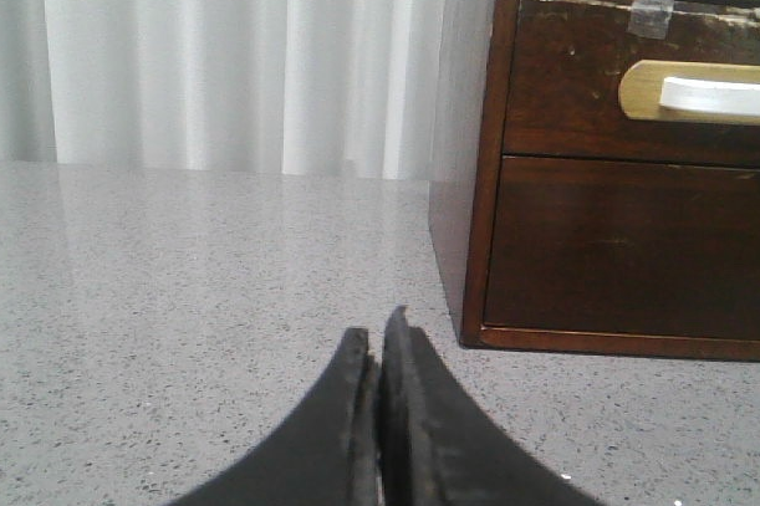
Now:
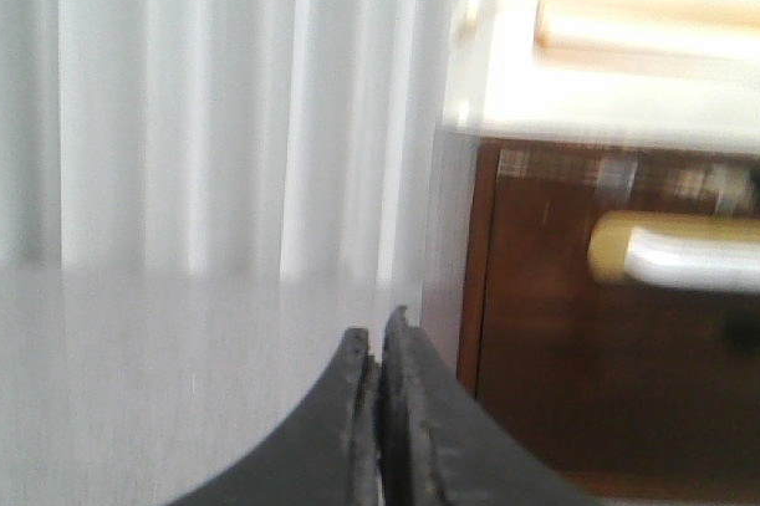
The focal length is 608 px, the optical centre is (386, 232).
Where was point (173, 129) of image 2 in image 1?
[163, 11]
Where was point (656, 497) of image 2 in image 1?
[676, 361]
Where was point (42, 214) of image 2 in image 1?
[32, 105]
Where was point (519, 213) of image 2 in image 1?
[543, 50]
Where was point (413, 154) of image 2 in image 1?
[421, 37]
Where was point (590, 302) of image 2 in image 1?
[617, 153]
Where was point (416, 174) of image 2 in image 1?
[423, 59]
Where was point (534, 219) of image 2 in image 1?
[559, 58]
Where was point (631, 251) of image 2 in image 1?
[666, 93]
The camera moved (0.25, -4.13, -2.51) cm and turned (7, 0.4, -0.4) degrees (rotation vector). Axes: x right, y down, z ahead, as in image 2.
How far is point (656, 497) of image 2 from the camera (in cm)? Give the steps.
Same point in image 1: (676, 361)
Lens distortion: small
Corrected for the turn = (676, 361) rotated by (-7, -0.4, 0.4) degrees = (680, 443)
Shift in y = 443 - 497 = -54 px
Pixels from centre = 443 - 232 = 211 px
Depth = (focal length * move down - pixels from centre * move ahead) / shift = (608 * (-4.13) - 211 * (-2.51)) / (-54) = (-2511.04 - (-529.61)) / (-54) = -1981.43 / (-54) = 36.7 cm
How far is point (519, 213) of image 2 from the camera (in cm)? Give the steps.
Same point in image 1: (543, 50)
Lens distortion: small
Corrected for the turn = (543, 50) rotated by (-7, -0.4, 0.4) degrees = (535, 130)
Shift in y = 130 - 213 = -83 px
Pixels from centre = 130 - 232 = -102 px
Depth = (focal length * move down - pixels from centre * move ahead) / shift = (608 * (-4.13) - (-102) * (-2.51)) / (-83) = (-2511.04 - 256.02) / (-83) = -2767.06 / (-83) = 33.3 cm
